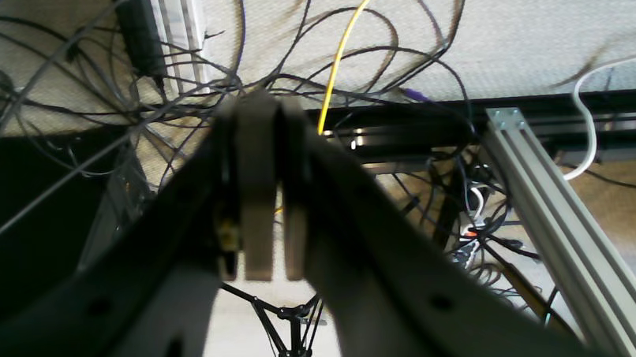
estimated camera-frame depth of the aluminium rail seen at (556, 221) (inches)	24.8
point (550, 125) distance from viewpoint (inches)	31.5
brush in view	No.
